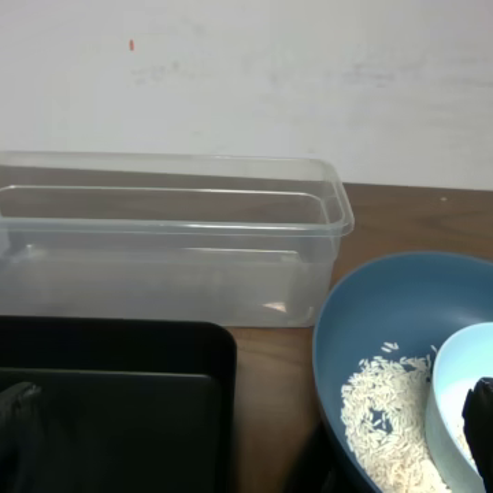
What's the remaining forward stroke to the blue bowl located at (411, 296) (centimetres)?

20.3

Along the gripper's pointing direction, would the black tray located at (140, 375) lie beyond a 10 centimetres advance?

yes

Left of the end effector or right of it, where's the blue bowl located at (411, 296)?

right

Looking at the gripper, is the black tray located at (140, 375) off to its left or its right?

left

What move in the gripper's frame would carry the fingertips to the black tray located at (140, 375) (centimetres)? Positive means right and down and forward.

[-8.3, 14.8, 17.2]

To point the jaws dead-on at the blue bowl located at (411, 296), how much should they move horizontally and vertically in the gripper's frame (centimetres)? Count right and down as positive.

[11.1, 10.1]

